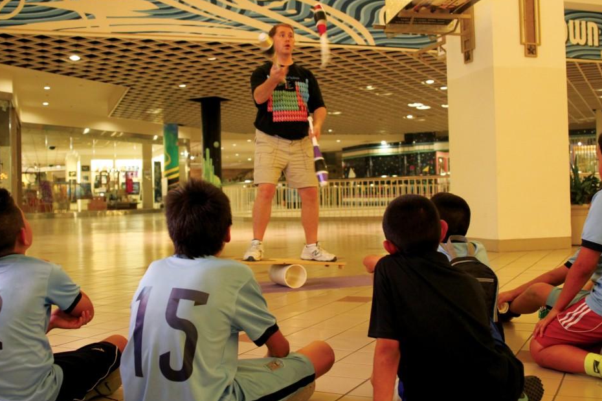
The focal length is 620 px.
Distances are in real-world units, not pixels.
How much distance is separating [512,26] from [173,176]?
16.1 meters

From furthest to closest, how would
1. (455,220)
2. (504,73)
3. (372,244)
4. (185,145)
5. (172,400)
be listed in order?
1. (185,145)
2. (372,244)
3. (504,73)
4. (455,220)
5. (172,400)

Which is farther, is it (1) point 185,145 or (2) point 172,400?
(1) point 185,145

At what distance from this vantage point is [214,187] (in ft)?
5.75

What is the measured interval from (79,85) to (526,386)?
613 inches

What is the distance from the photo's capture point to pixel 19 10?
29.1ft

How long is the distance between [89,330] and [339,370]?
4.90ft

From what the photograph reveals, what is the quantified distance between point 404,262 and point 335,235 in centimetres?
930

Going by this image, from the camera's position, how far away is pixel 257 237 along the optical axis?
4.37 meters

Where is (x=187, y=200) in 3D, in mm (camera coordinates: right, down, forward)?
(-308, 1, 1678)

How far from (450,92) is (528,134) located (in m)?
1.07

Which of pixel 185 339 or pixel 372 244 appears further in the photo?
pixel 372 244

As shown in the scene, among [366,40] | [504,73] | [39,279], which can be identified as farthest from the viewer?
[366,40]

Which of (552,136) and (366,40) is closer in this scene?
(552,136)

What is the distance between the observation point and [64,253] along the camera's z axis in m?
8.11

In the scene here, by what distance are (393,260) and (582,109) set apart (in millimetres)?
20942

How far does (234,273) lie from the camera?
1.66 m

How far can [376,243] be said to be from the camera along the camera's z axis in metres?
8.70

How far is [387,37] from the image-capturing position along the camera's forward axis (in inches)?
418

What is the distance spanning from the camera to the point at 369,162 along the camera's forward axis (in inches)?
1225

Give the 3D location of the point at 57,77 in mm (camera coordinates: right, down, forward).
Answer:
(-5735, -2901, 14485)

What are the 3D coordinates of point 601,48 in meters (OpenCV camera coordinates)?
(5.76, -2.92, 11.93)

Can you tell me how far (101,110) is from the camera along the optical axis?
20.8 metres
